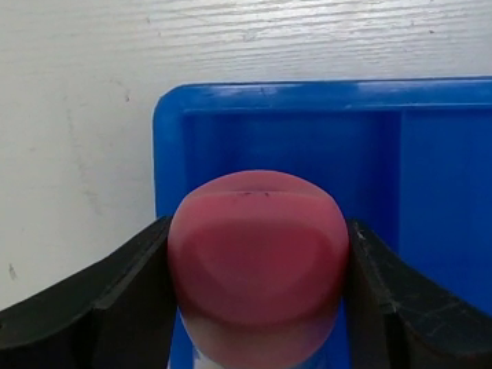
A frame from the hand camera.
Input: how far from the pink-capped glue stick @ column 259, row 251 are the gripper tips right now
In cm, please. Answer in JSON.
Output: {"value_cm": 2.5}
